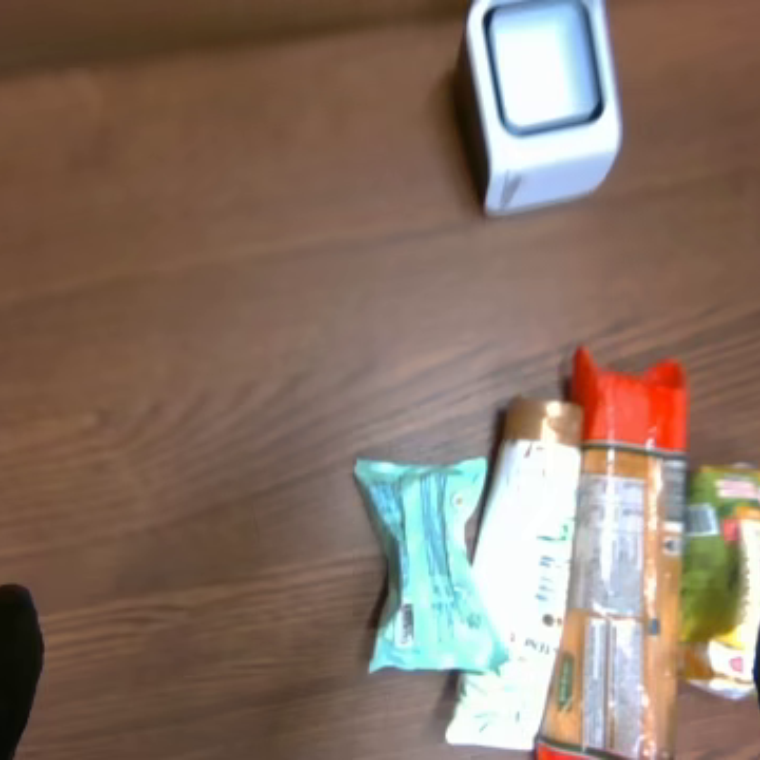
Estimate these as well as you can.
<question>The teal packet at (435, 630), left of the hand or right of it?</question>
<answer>Right.</answer>
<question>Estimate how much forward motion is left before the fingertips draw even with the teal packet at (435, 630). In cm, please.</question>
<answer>22 cm.</answer>
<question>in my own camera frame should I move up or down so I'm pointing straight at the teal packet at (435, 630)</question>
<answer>Down.</answer>
